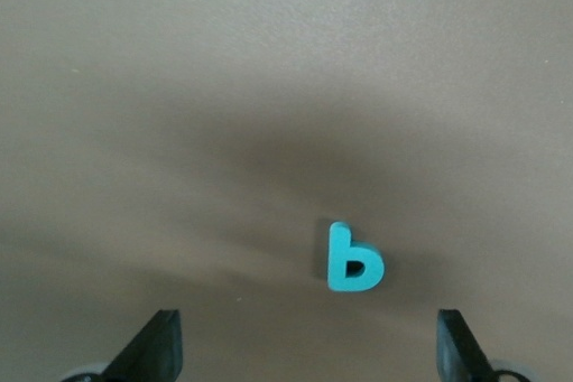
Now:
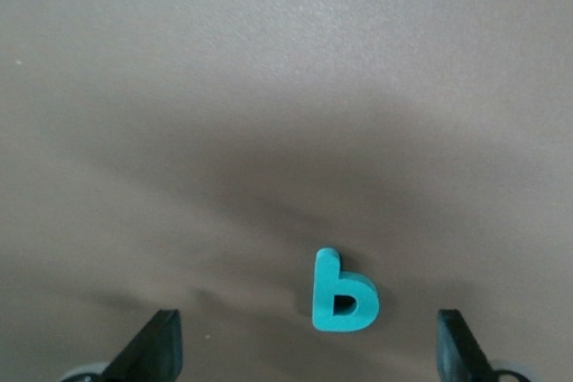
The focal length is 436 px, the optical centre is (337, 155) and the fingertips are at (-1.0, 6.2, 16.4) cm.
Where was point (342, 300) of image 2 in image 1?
[353, 265]
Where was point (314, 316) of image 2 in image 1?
[329, 279]
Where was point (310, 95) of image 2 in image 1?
[321, 93]
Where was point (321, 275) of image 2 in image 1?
[334, 244]
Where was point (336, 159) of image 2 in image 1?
[344, 145]
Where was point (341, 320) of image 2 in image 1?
[352, 282]
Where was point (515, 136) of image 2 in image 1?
[496, 123]
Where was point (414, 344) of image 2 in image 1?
[415, 302]
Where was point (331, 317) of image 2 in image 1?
[344, 279]
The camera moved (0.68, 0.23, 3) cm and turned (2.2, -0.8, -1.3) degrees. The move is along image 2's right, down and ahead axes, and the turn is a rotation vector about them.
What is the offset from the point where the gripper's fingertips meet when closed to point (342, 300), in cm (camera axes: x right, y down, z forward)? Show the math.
Match in image 1: (353, 265)
Lens distortion: small
With the camera's turn undone = (353, 265) rotated by (-2.2, 0.8, 1.3) degrees = (357, 283)
Disparity in y = 283 - 300 = -17 px
Pixels from centre = 283 - 155 = 128 px
Depth = (focal length · move down - pixels from centre · move ahead) / disparity = (436 · 0.23 - 128 · 3) / (-17) = (100.28 - 384) / (-17) = -283.72 / (-17) = 16.7 cm
Right of the camera = (x - centre x) · depth / focal length = (342 - 337) · 16.7 / 436 = 0.2 cm
Down from the camera = (y - centre y) · depth / focal length = (300 - 155) · 16.7 / 436 = 5.6 cm
Offset = (right, down, depth) - fingertips = (0.2, 5.6, 16.7) - (-1.0, 6.2, 16.4) = (1.2, -0.6, 0.3) cm
Between the fingers? yes
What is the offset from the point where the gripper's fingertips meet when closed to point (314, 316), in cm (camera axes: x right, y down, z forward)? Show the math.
Match in image 1: (329, 279)
Lens distortion: small
With the camera's turn undone = (329, 279) rotated by (-2.2, 0.8, 1.3) degrees = (332, 297)
Disparity in y = 297 - 316 = -19 px
Pixels from centre = 297 - 155 = 142 px
Depth = (focal length · move down - pixels from centre · move ahead) / disparity = (436 · 0.23 - 142 · 3) / (-19) = (100.28 - 426) / (-19) = -325.72 / (-19) = 17.1 cm
Right of the camera = (x - centre x) · depth / focal length = (314 - 337) · 17.1 / 436 = -0.9 cm
Down from the camera = (y - centre y) · depth / focal length = (316 - 155) · 17.1 / 436 = 6.3 cm
Offset = (right, down, depth) - fingertips = (-0.9, 6.3, 17.1) - (-1.0, 6.2, 16.4) = (0.1, 0.1, 0.7) cm
Between the fingers? maybe
